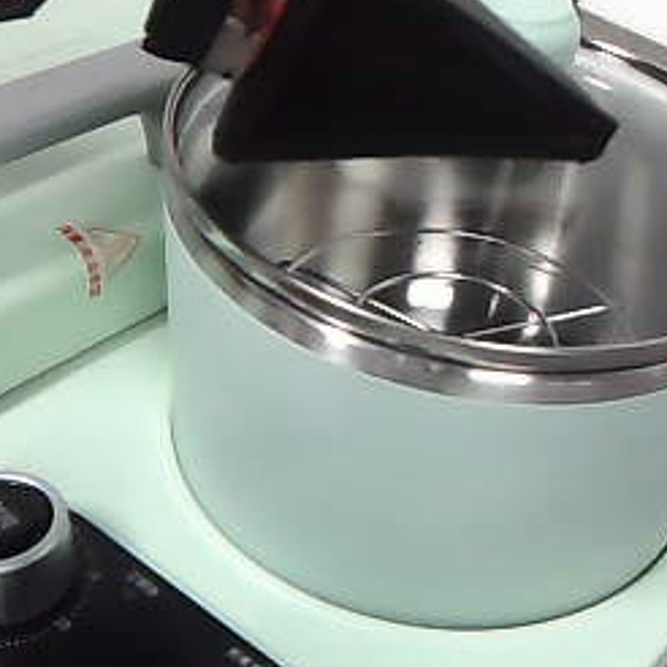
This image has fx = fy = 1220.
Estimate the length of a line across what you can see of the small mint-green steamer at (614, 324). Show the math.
Actual size: about 14.6 cm
Edges: (591, 44), (635, 576)
Size in pixels = sqrt((635 - 591)^2 + (576 - 44)^2) = 534 px
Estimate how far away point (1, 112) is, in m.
0.316
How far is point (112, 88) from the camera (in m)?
0.337
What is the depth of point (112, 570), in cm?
30.2
